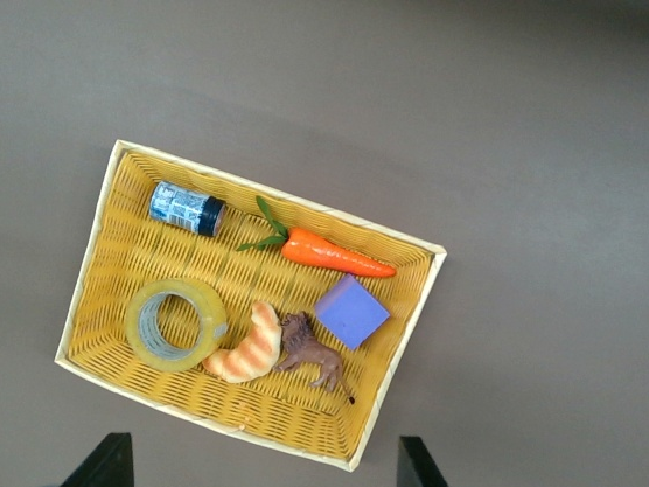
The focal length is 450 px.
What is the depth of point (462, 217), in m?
0.567
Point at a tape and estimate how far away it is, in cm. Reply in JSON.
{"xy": [147, 341], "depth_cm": 54.5}
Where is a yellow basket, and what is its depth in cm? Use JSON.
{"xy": [274, 411], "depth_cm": 58.0}
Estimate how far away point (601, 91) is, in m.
0.543
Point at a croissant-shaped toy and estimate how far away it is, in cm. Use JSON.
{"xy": [253, 359], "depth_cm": 55.7}
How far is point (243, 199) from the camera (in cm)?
53.0
